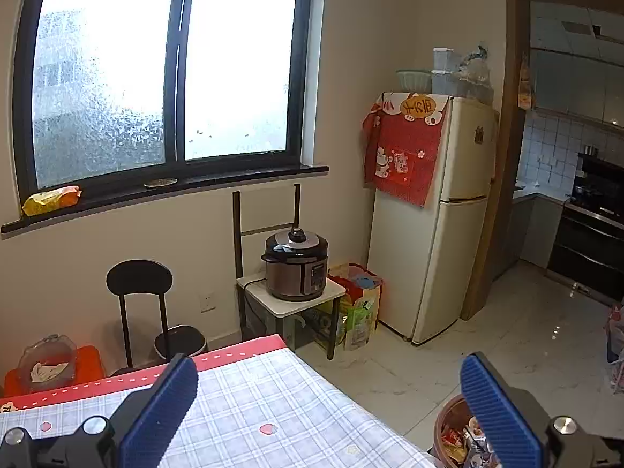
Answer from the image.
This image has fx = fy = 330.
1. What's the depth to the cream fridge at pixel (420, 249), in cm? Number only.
166.8
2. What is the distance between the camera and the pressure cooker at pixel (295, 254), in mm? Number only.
1329
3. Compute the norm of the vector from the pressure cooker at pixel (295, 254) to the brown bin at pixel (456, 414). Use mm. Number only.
894
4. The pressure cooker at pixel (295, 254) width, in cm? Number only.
25.9
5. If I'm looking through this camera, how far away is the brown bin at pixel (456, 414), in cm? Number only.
62.3
